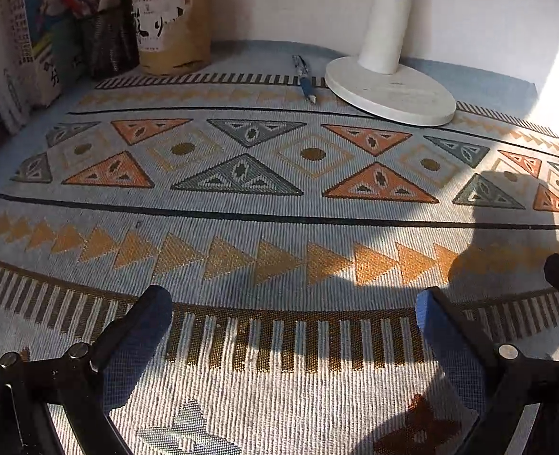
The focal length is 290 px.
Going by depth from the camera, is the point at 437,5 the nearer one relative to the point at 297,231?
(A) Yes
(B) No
(B)
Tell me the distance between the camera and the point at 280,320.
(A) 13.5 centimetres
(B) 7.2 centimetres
(A)
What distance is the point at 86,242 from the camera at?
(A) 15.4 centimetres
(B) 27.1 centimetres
(A)
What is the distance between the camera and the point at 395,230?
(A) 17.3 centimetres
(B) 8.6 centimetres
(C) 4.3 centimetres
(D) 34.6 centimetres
(A)
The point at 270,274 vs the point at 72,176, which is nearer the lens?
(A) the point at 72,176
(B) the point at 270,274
(B)
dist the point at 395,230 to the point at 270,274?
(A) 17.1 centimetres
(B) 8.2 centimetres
(B)
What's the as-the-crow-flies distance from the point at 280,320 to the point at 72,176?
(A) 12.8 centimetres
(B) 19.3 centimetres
(B)
